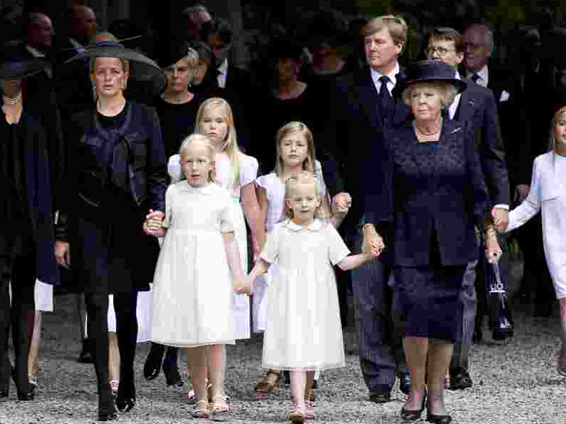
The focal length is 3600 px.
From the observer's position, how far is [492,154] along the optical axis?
1998cm

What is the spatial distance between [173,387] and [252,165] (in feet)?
5.05

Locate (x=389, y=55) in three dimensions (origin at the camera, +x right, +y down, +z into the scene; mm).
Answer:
(603, -886, 20342)

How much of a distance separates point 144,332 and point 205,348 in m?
2.80

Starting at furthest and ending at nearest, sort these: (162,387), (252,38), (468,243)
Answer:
(252,38) → (162,387) → (468,243)

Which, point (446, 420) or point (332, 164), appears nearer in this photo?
point (446, 420)

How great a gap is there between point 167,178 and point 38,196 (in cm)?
142

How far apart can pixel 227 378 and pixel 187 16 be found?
6699mm

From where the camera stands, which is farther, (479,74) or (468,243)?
(479,74)

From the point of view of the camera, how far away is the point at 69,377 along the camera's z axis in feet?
73.7

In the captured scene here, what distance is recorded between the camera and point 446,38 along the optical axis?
2065cm

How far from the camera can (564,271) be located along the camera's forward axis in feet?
70.8

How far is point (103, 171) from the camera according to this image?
62.2 ft

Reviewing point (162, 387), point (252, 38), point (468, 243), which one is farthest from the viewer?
point (252, 38)

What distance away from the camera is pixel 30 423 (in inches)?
724

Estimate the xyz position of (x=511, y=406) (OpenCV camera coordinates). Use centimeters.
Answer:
(125, 106, 1965)

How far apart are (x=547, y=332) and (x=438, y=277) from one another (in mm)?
9174

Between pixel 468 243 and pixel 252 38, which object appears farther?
pixel 252 38

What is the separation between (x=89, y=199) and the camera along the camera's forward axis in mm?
18940

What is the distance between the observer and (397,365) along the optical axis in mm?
21249

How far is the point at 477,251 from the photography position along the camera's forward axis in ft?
60.5

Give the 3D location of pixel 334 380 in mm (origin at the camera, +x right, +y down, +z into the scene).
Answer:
(314, 1031, 21968)

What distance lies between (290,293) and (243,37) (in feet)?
85.2
